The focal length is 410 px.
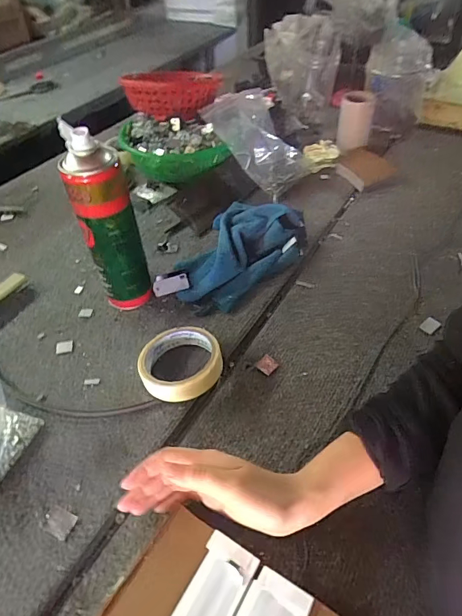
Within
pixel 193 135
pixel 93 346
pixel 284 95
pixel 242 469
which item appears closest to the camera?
pixel 242 469

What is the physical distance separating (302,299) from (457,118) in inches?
25.67

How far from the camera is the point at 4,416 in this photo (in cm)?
42.7

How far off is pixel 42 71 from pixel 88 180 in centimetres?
121.9

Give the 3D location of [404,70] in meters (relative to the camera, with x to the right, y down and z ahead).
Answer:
(0.330, -0.450, 0.780)

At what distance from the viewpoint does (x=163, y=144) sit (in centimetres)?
71.8

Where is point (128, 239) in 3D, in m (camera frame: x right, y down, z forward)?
(-0.122, -0.082, 0.490)

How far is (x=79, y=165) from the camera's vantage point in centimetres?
41.2

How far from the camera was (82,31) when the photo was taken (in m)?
1.489

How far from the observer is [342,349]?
1.634ft

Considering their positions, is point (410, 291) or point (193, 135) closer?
point (410, 291)

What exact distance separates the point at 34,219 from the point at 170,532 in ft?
1.880

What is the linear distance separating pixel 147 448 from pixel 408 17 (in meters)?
1.301

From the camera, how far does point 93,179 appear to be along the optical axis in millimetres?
415

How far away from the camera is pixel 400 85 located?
31.41 inches

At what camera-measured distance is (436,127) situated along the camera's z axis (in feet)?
2.872

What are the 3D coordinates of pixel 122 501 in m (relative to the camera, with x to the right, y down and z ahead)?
(-0.092, 0.165, 0.351)

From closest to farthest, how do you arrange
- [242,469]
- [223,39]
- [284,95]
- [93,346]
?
[242,469] → [93,346] → [284,95] → [223,39]

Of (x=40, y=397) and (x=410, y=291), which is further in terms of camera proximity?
(x=410, y=291)

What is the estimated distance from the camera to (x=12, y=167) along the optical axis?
3.555 feet

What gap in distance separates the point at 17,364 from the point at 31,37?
1.464 m

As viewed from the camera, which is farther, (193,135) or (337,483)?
(193,135)

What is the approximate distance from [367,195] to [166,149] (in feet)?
1.159
